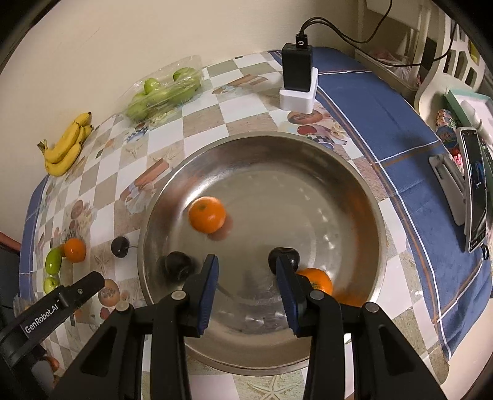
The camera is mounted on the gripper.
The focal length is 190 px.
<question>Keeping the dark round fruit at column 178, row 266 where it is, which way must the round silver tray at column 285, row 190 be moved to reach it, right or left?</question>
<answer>left</answer>
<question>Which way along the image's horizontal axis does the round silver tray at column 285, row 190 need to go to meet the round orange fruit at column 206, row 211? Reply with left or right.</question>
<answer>left</answer>
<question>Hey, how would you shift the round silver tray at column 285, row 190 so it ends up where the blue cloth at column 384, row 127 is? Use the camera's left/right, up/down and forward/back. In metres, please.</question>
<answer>right 0.167, up 0.105, forward 0.010</answer>
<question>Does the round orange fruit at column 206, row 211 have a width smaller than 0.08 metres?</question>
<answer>Yep.</answer>
